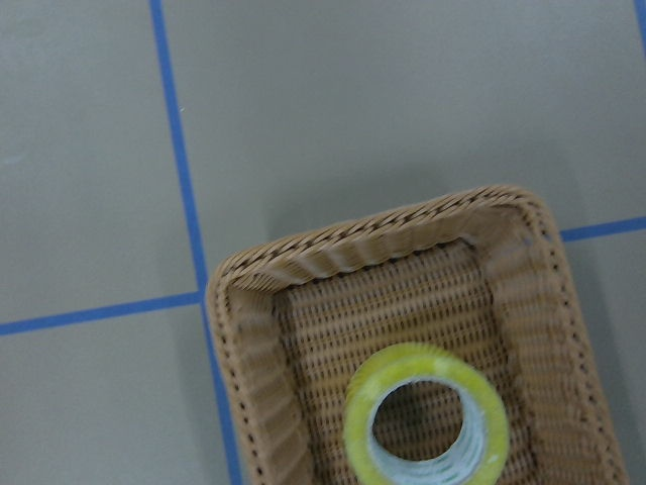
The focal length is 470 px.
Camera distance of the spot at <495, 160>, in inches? 15.3
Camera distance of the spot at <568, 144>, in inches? 15.3
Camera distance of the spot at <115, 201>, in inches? 15.6
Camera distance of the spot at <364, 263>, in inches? 14.6
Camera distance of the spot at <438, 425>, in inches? 14.6
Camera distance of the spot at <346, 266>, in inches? 14.4
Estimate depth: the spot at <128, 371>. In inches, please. 15.4
